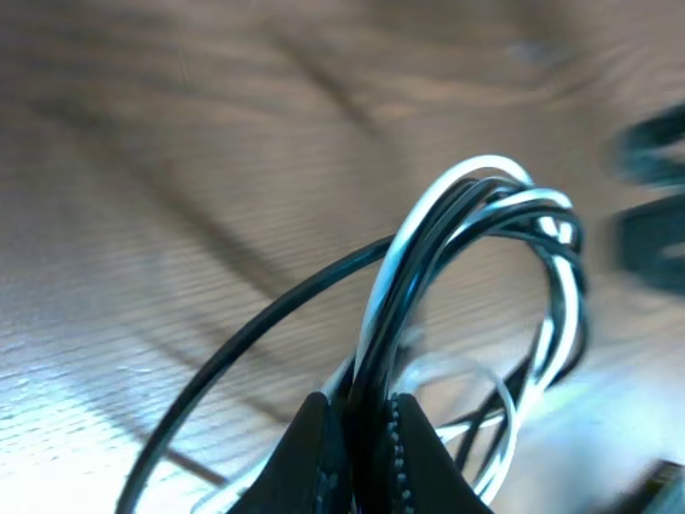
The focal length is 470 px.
Q1. Of pixel (605, 393) and pixel (511, 347), which has the smaller depth?
a: pixel (511, 347)
b: pixel (605, 393)
A1. a

Q2. Pixel (249, 183) is how far from the camera?
a: 13.7 cm
b: 23.3 cm
A2. b

Q3. Along the viewing direction, how far away is pixel (444, 317)?
a: 30.8 cm
b: 14.5 cm
c: 3.2 cm
d: 6.9 cm
A3. a

Q4. am i right that pixel (552, 441) is further from camera than pixel (463, 301)
a: Yes
b: No
A4. a

Q5. Give the depth of pixel (565, 443) relative to the camera.
a: 38.8 cm
b: 108.1 cm
c: 54.6 cm
d: 76.8 cm
A5. a

